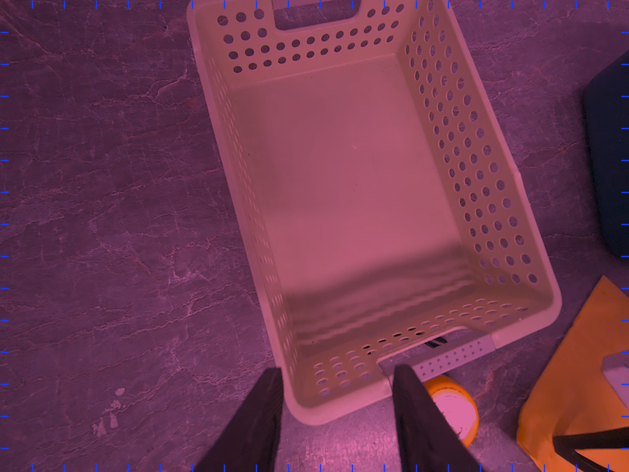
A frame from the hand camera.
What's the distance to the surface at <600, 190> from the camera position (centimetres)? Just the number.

28.3

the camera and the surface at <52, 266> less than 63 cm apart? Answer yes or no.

Yes.

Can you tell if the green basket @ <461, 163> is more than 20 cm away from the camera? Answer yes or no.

Yes.

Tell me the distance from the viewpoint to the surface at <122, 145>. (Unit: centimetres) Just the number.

27.0

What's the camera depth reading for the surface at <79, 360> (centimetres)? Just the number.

24.3

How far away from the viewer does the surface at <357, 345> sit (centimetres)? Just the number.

23.8

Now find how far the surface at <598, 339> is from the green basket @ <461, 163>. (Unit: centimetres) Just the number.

23.8

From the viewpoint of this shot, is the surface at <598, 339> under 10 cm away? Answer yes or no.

No.

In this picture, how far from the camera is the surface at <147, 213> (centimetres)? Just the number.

26.2

